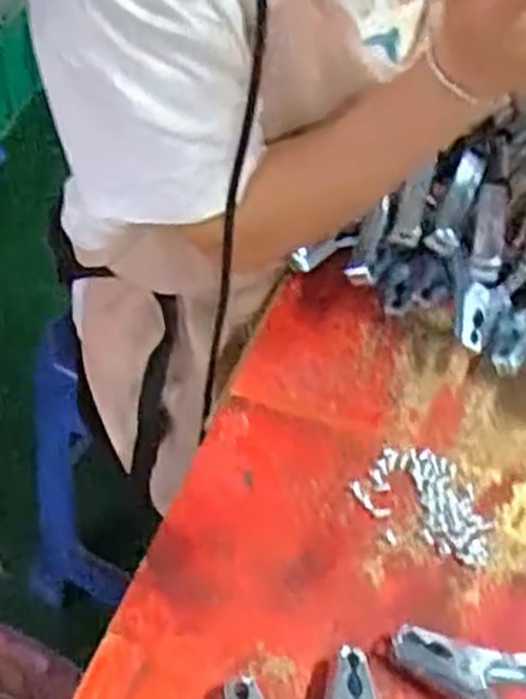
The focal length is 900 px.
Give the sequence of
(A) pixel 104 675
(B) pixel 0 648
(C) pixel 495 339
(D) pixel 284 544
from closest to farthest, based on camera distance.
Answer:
(A) pixel 104 675 < (D) pixel 284 544 < (C) pixel 495 339 < (B) pixel 0 648

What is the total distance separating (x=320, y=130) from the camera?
0.616 m

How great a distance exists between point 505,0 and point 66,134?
0.306 m

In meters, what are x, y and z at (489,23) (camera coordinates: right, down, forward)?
(0.121, -0.174, 0.497)

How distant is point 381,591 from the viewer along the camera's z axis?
582 mm

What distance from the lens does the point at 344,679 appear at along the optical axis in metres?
0.528

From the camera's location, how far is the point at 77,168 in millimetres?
645

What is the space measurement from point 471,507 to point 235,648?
0.617 feet

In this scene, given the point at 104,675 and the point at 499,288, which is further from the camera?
the point at 499,288

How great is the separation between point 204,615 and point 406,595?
13.1 centimetres

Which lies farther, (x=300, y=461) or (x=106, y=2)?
(x=300, y=461)

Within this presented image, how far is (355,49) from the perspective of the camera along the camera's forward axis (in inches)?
23.69

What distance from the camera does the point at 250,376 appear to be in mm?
680

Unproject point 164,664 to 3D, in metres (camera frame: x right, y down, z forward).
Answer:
(-0.060, 0.192, 0.540)

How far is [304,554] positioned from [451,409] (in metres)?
0.164

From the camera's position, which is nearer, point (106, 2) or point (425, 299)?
point (106, 2)

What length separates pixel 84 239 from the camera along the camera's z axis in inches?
30.37

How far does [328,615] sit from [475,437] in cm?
17.8

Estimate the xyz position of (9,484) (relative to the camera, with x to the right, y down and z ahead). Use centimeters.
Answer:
(-45.3, 24.2, 158.2)

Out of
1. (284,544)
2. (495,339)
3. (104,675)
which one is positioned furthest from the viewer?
(495,339)

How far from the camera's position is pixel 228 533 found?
0.606m

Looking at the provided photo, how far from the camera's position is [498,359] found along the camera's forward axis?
0.672m

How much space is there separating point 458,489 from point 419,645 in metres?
0.127
